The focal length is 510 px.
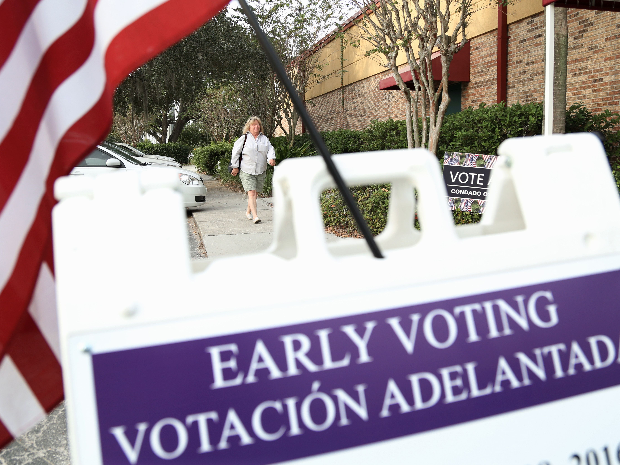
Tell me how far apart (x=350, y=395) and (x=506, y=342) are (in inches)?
14.1

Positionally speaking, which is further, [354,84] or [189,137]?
[189,137]

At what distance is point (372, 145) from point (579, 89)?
5.44 m

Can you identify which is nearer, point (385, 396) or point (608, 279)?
point (385, 396)

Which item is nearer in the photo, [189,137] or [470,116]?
[470,116]

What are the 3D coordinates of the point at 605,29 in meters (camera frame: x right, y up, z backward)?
(4.87, 3.36, -8.58)

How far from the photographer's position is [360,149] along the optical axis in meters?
16.7

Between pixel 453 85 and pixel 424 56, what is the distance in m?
5.46

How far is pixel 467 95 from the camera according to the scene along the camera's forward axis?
40.8 feet

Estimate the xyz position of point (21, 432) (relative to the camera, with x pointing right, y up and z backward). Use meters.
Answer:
(-0.84, -0.58, -1.47)

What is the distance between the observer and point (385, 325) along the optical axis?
1.03 m

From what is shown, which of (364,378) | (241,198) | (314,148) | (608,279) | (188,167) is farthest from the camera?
(188,167)

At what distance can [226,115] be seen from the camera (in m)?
28.7

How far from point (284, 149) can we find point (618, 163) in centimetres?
819

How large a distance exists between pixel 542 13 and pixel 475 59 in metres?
2.18

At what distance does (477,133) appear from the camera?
334 inches

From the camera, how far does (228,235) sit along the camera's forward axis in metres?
8.00

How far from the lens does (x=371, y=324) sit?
1020mm

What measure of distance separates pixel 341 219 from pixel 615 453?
6996mm

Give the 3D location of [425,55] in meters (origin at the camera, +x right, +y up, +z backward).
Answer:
(1.75, 2.70, -7.83)

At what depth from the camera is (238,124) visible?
2851cm

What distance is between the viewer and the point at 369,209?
757cm

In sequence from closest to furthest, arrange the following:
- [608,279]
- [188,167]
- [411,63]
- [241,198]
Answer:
[608,279]
[411,63]
[241,198]
[188,167]
